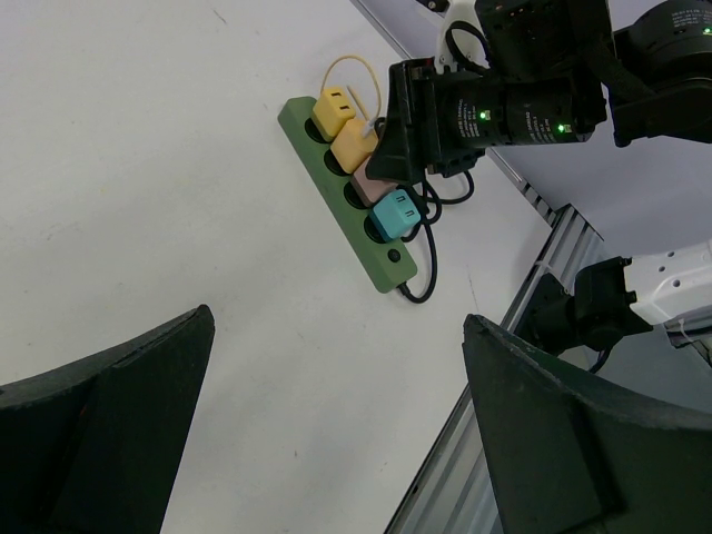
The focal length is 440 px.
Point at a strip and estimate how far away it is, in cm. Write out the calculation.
Location: (335, 178)
Endpoints: (291, 98), (400, 284)
Size in the image = sqrt((400 - 291)**2 + (284 - 98)**2) = 216 px
True size ~ 24.9 cm
Depth = focal length * true size / size in the image = 440 * 24.9 / 216 = 50.7 cm
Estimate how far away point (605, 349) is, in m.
0.557
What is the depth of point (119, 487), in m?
0.092
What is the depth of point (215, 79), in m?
0.502
